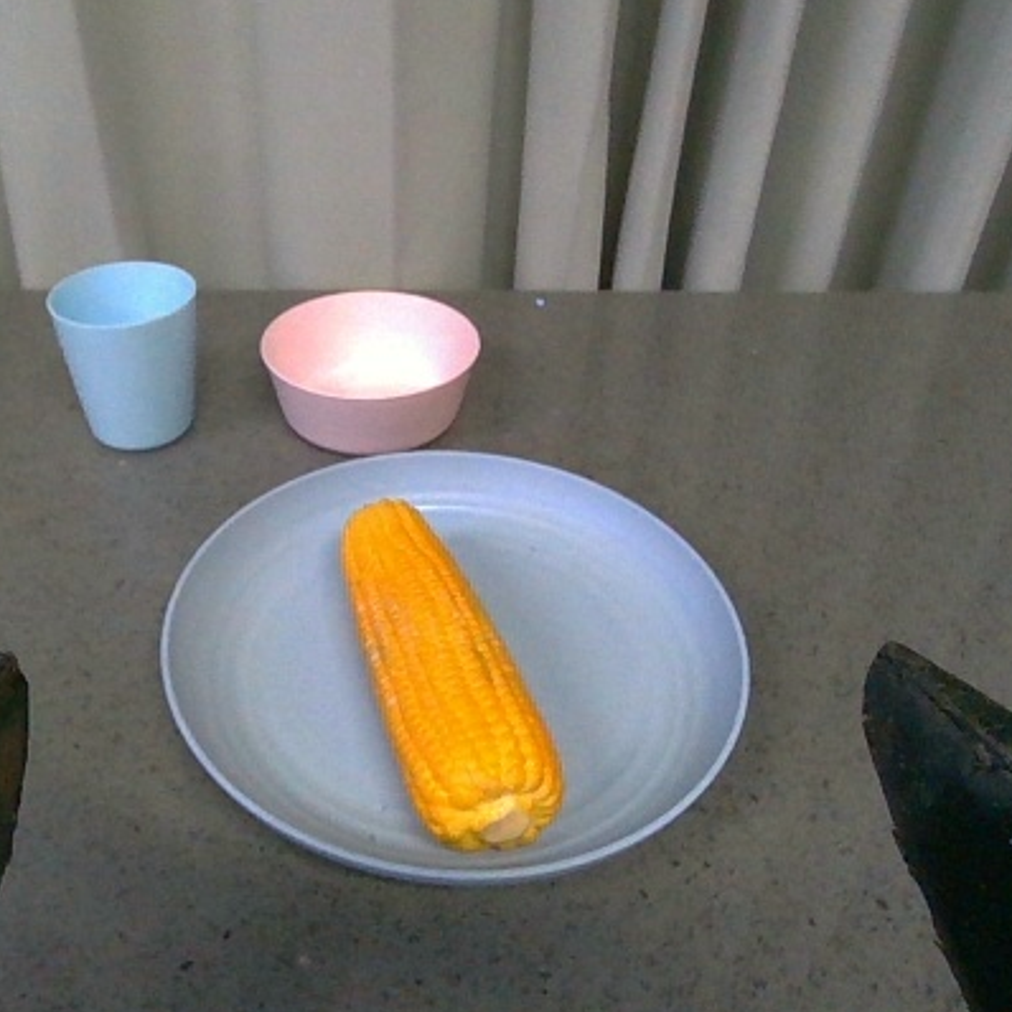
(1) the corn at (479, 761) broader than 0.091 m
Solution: no
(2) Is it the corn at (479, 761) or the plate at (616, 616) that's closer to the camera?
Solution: the corn
